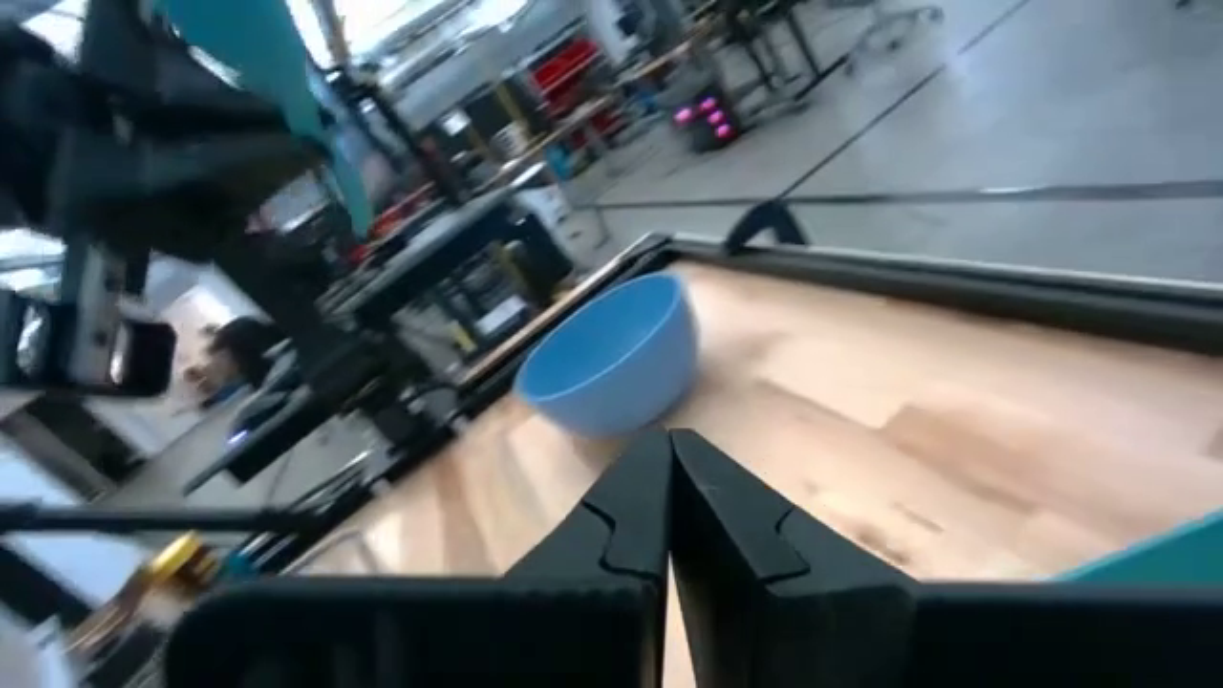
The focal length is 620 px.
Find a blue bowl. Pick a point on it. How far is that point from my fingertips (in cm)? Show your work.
Where the fingertips would meet: pixel (671, 452), depth ≈ 10.9 cm
Blue bowl: pixel (643, 350), depth ≈ 40.4 cm
Ahead = object depth - fingertip depth = 40.4 - 10.9 = 29.5 cm
Right of the fingertips ≈ 1.0 cm
Down from the fingertips ≈ -1.6 cm
Straight-line distance = sqrt(ahead^2 + right^2 + down^2) = sqrt(29.5^2 + 1.0^2 + (-1.6)^2) = 29.6 cm
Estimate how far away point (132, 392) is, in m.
0.221
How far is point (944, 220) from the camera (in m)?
2.253
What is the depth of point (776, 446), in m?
0.361
